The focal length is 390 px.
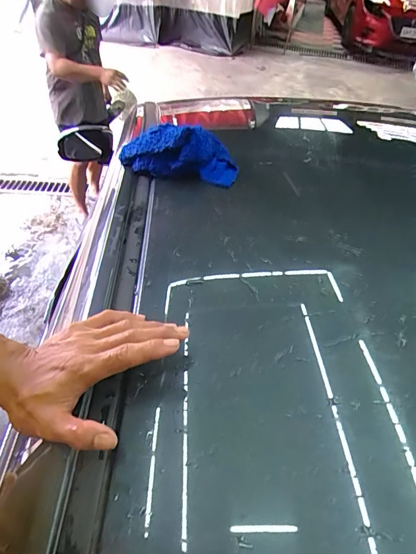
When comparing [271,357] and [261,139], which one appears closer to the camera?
[271,357]

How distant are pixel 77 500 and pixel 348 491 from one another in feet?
0.714

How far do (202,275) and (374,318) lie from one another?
0.678 ft

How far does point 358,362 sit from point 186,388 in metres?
0.176

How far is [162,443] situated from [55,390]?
10.3 centimetres

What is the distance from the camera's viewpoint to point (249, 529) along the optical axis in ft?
0.961

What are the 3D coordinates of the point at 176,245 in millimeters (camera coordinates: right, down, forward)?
(-43, -43, 524)

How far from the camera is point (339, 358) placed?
1.298 feet

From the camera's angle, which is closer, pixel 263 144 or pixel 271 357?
pixel 271 357

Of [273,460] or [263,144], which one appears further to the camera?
[263,144]

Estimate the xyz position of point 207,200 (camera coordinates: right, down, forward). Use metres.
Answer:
(-0.001, -0.119, 0.597)

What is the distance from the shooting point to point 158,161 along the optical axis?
2.122ft

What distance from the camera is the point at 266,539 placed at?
290 mm

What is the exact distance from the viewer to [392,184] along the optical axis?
4.925ft

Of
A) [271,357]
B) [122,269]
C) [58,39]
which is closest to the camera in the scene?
[271,357]

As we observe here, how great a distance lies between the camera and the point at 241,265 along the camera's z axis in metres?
0.488

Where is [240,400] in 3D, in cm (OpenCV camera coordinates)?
(3.0, 11.4, 35.7)

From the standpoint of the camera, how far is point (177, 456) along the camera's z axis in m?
0.327

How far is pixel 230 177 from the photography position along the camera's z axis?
64.8cm

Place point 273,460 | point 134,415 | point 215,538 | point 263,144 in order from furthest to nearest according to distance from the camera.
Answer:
point 263,144
point 134,415
point 273,460
point 215,538

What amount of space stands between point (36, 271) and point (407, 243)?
223.5cm

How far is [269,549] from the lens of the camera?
0.286 metres

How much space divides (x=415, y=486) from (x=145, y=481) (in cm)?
21.6
